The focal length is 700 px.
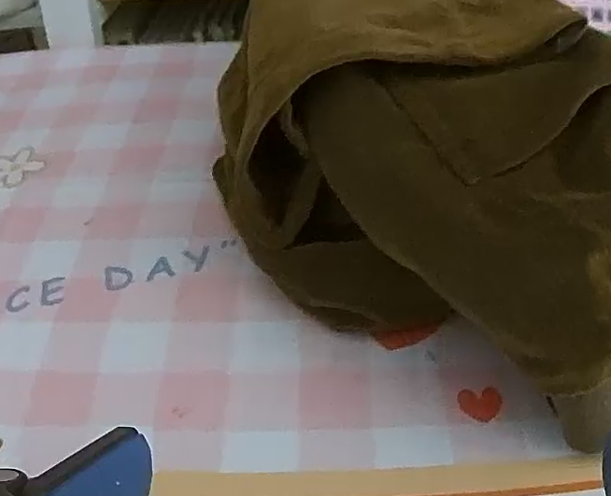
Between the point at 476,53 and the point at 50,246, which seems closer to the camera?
the point at 476,53

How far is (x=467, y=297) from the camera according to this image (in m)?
0.209

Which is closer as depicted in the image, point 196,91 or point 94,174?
point 94,174

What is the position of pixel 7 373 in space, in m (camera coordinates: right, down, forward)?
(-0.119, 0.048, 0.256)

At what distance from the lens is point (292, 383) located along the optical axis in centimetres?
24.9

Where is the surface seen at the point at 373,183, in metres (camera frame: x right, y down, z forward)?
(0.022, -0.021, 0.231)

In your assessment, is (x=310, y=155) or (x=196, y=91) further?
(x=196, y=91)

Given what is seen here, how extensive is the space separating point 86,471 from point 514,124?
0.578 ft

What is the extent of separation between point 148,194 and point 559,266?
0.686ft

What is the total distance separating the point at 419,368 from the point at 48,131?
266mm

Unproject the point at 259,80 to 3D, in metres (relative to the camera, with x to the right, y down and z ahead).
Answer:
(-0.018, -0.062, 0.254)

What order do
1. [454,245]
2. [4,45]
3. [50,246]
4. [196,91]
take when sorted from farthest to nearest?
[4,45] → [196,91] → [50,246] → [454,245]

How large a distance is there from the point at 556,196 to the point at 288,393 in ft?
0.378

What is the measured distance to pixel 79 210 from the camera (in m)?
0.332

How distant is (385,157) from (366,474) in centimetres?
10.5

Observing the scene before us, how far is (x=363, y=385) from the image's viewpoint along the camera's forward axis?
0.812ft

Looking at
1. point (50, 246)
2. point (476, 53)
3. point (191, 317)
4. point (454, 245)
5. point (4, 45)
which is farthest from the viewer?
point (4, 45)

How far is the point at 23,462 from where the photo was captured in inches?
8.87

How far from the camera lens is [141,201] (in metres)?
0.335

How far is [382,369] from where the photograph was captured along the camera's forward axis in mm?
252

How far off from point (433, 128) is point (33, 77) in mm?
326

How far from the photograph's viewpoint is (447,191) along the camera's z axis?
22.0 centimetres

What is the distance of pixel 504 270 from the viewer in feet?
0.676
